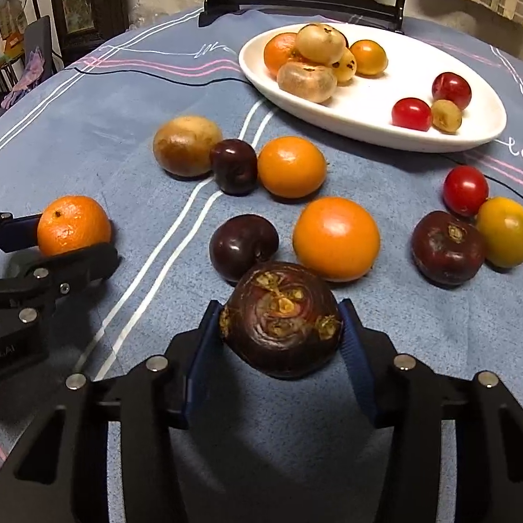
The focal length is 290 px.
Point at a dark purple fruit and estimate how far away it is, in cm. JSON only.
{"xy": [282, 322], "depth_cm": 9.8}
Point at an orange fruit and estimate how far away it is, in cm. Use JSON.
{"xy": [334, 239], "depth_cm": 11.6}
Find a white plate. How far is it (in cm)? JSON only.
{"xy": [363, 104], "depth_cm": 22.2}
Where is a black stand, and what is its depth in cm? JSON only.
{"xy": [221, 1], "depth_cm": 42.5}
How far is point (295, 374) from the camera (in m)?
0.098
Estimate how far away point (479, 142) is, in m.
0.159
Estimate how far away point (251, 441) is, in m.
0.091
